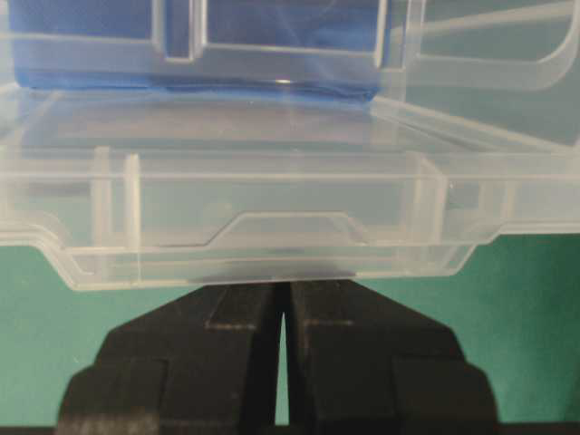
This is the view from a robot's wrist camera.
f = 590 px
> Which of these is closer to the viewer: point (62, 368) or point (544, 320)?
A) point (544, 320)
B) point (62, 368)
B
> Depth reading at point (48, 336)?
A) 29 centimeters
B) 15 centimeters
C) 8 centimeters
A
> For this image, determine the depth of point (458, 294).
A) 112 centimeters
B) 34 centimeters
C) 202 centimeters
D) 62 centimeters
B
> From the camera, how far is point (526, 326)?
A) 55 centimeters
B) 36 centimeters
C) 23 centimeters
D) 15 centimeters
B
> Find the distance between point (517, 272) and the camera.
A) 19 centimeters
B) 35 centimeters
B
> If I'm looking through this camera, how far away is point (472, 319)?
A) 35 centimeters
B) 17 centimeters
A
